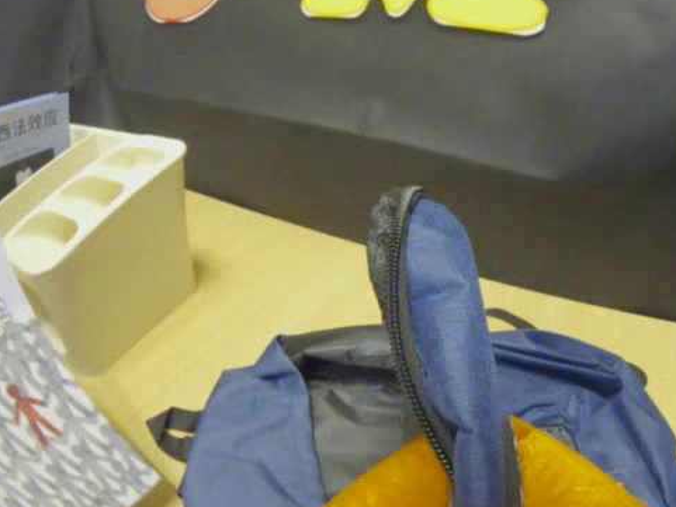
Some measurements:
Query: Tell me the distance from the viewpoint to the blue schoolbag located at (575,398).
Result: ~0.333 meters
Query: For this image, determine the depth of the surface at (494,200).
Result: ~0.532 meters
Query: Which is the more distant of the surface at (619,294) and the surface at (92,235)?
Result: The surface at (619,294)
